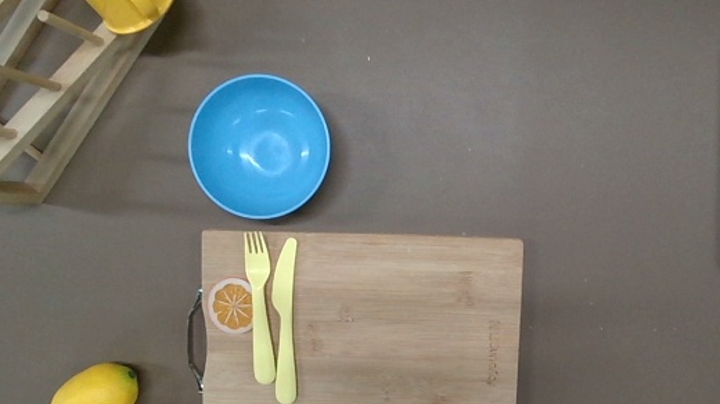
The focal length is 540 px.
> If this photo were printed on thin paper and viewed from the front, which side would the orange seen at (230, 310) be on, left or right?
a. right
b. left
b. left
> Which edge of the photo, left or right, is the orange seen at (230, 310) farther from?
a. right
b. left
a. right
